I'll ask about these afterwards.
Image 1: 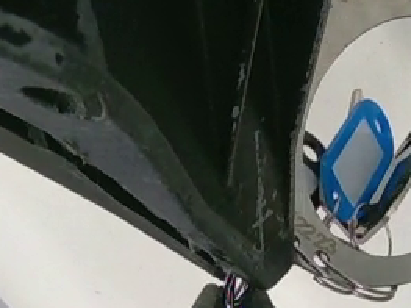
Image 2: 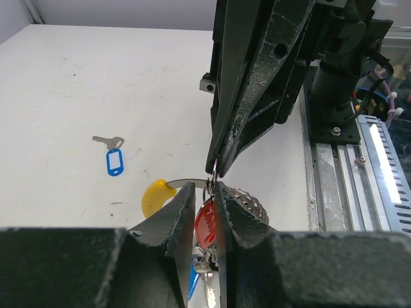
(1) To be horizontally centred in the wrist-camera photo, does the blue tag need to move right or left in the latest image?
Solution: Right.
